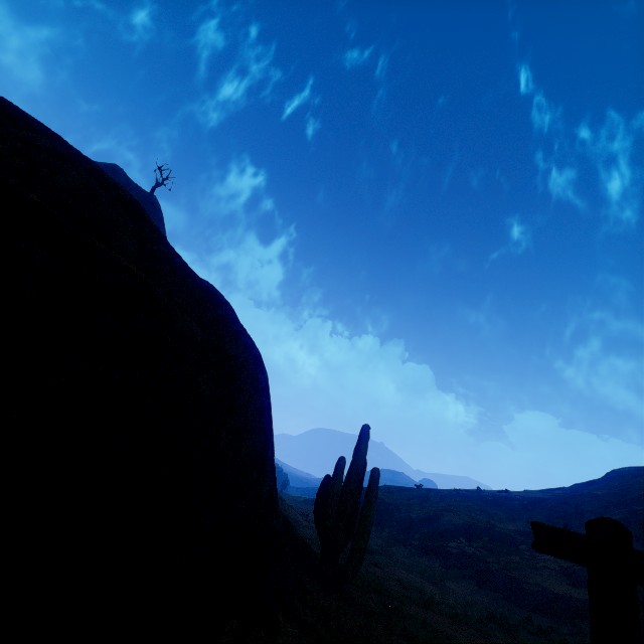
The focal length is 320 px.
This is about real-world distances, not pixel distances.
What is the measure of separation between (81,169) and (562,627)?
21.8 metres

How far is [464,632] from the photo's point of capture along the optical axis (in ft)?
28.6

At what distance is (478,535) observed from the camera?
913 inches

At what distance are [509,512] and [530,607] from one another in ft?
67.9

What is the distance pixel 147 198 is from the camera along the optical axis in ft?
92.9

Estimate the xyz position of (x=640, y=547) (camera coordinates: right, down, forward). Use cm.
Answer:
(1776, 1260, 1795)

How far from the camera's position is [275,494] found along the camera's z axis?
23.0 ft

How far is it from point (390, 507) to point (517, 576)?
16963mm

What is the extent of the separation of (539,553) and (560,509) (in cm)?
1407

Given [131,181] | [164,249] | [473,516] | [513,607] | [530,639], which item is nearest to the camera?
[164,249]

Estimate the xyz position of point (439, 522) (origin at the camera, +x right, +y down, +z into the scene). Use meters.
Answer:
(9.45, 16.18, 25.95)

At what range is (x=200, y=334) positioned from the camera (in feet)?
17.7

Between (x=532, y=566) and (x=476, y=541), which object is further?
(x=476, y=541)

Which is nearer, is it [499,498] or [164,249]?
[164,249]

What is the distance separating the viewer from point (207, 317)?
7703 mm

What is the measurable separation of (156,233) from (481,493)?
41.4 meters

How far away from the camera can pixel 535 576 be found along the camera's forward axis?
16.6m

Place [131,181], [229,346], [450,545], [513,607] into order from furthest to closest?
[131,181] → [450,545] → [513,607] → [229,346]

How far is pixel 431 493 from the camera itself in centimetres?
3688

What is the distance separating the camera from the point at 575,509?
29172 millimetres

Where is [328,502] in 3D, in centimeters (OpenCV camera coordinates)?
(17, 473, 843)

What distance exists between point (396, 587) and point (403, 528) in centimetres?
1713

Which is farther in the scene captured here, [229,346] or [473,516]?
[473,516]
